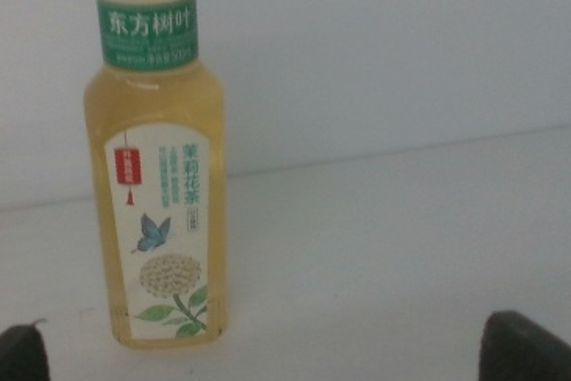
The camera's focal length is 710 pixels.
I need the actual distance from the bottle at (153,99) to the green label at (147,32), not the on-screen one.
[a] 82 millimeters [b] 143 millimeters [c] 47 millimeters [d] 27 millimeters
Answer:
[d] 27 millimeters
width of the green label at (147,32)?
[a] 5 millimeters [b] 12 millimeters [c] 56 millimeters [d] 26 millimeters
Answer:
[d] 26 millimeters
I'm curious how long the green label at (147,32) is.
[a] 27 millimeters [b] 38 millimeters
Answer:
[b] 38 millimeters
